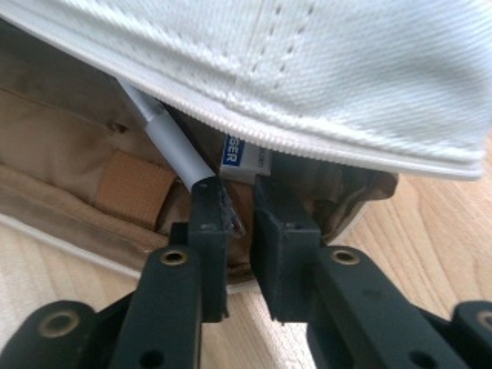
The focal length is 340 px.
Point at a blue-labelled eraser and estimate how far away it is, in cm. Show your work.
Location: (245, 159)
Endpoints: (222, 156), (269, 167)
Apparent span = sqrt((269 - 222)^2 + (167 - 156)^2) = 48 px
Actual span: about 1.4 cm
Depth = focal length * actual span / apparent span = 340 * 1.4 / 48 = 9.9 cm
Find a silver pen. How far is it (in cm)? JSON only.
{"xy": [166, 139], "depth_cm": 11.1}
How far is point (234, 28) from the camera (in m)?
0.065
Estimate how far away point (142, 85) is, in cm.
6.3
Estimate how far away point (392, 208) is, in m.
0.133
